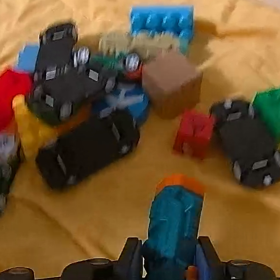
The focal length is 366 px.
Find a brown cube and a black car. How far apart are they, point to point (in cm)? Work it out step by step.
Brown cube: at (172, 82), depth: about 22.7 cm
Black car: at (88, 148), depth: about 21.5 cm
Difference in the image plane: about 6.5 cm
Depth difference = 22.7 - 21.5 = 1.2 cm
Distance = sqrt(difference in the image plane^2 + depth difference^2) = sqrt(6.5^2 + 1.2^2) = 6.6 cm
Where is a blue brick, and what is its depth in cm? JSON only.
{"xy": [162, 26], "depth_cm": 26.8}
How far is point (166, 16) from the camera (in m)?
0.264
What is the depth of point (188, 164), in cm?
22.3
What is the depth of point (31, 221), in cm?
20.3
